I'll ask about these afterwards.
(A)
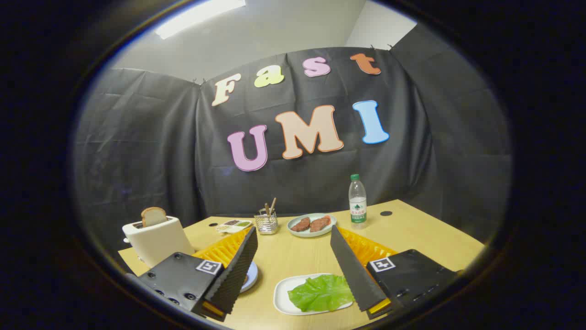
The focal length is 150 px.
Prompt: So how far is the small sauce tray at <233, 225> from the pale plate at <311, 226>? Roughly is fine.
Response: About 41 cm.

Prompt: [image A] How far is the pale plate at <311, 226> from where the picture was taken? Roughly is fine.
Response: About 58 cm.

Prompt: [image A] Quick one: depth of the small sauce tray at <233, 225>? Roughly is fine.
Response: About 69 cm.

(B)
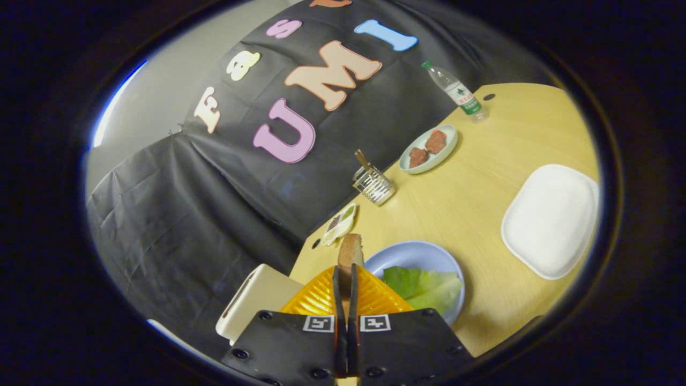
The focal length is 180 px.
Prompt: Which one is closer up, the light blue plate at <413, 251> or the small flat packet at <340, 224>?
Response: The light blue plate.

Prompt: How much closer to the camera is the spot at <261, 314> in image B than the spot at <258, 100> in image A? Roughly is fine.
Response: 89 cm.

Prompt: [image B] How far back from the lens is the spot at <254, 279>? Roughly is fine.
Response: About 24 cm.

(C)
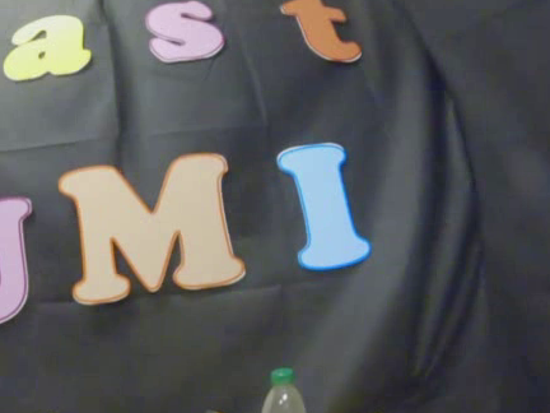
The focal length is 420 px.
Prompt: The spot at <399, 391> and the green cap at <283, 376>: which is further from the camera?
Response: The spot at <399, 391>.

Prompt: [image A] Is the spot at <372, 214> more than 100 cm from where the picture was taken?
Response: No.

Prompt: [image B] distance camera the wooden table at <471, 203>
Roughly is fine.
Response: About 23 cm.

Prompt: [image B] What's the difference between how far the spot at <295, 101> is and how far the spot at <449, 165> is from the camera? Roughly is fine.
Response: About 34 cm.

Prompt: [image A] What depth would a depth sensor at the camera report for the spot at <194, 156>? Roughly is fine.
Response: About 101 cm.

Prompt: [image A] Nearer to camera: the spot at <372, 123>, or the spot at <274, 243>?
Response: The spot at <274, 243>.

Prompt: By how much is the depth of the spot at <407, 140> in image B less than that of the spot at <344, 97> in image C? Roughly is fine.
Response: 37 cm.

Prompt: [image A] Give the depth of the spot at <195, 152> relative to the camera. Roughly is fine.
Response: About 102 cm.

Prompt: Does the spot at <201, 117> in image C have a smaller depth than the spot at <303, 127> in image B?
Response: No.

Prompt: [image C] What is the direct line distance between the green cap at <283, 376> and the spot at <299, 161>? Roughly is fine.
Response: About 60 cm.

